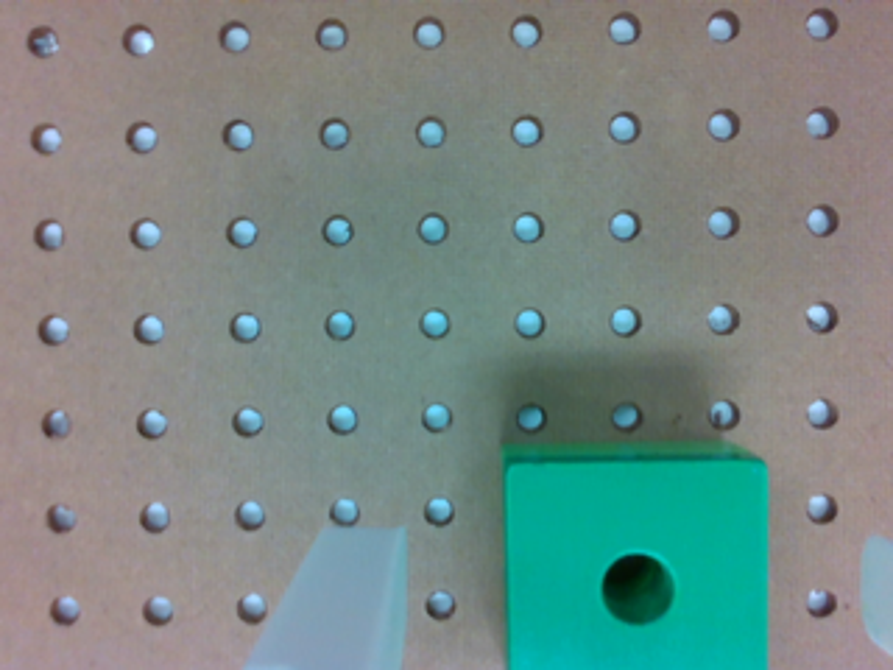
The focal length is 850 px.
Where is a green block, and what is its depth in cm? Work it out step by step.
Pixel: (637, 542)
Edge pixels: (506, 555), (766, 555)
Size in pixels = 766 − 506 = 260 px
Physical size ≈ 5.9 cm
Depth = focal length × physical size ÷ size in pixels = 850 × 5.9 ÷ 260 = 19.3 cm
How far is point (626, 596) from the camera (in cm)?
21.4
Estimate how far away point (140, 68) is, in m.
0.225
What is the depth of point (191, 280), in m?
0.227
